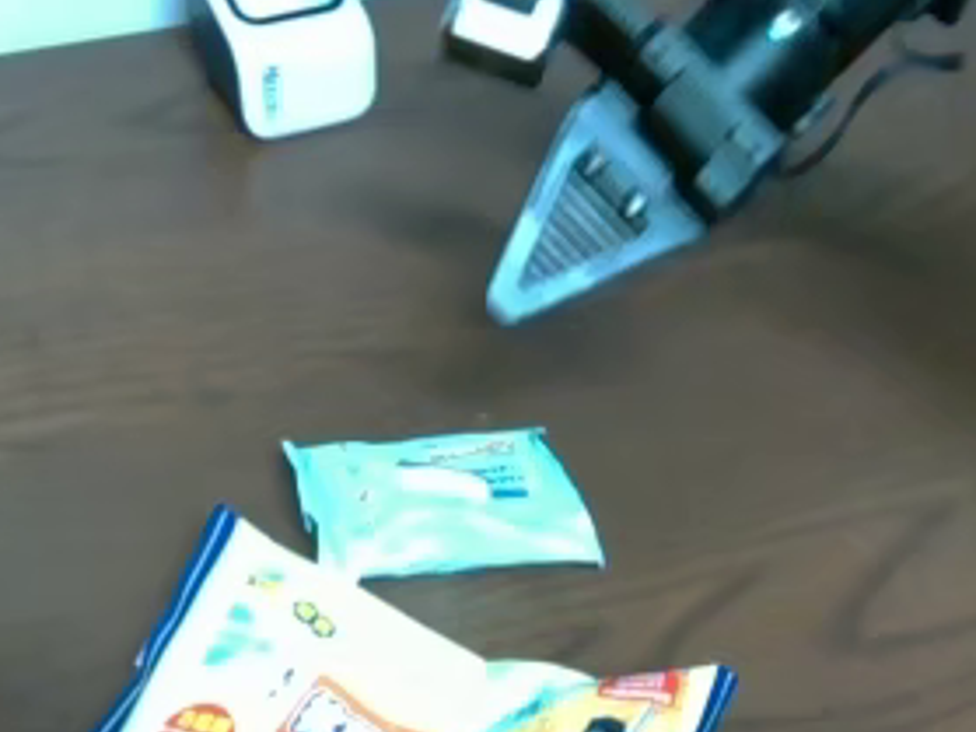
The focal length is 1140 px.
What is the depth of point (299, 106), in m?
0.673
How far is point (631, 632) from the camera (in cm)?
48.1
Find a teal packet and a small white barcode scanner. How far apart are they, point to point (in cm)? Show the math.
Teal packet: at (432, 506), depth: about 51.1 cm
Small white barcode scanner: at (278, 15), depth: about 65.0 cm
Gap in the image plane: about 29.4 cm
Depth gap = 65.0 - 51.1 = 13.9 cm
Distance = sqrt(gap in the image plane^2 + depth gap^2) = sqrt(29.4^2 + 13.9^2) = 32.5 cm
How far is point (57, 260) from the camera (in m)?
0.601
